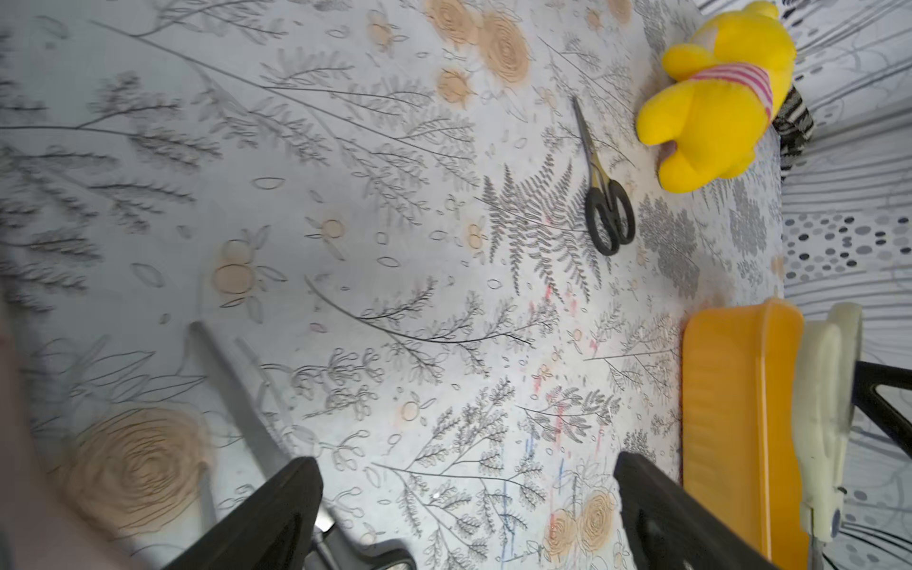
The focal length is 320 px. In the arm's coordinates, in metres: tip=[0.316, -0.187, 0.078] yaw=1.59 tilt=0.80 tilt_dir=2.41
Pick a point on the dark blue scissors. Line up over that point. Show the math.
Dark blue scissors: pixel (606, 193)
Going straight down, the gripper lands at: (377, 412)
Error right in the image ≈ 0.184 m
Error up in the image ≈ 0.133 m
Image right, in the arm's axes = (cos(yaw), sin(yaw)) = (cos(1.59), sin(1.59)) = (-0.019, 1.000)
Image up, in the arm's axes = (-sin(yaw), cos(yaw)) = (-1.000, -0.019)
Move = error right × image right + error up × image up = 0.184 × (-0.019, 1.000) + 0.133 × (-1.000, -0.019) = (-0.136, 0.181) m
Goal = tip + move = (0.316, -0.187) + (-0.136, 0.181) = (0.180, -0.006) m
Distance to move = √((-0.136)² + 0.181²) = 0.226 m
Lined up to begin with (within 0.02 m)? 0.226 ≥ 0.02, so no
